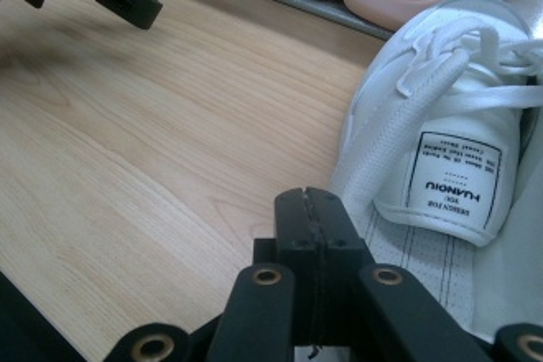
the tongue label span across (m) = 0.037
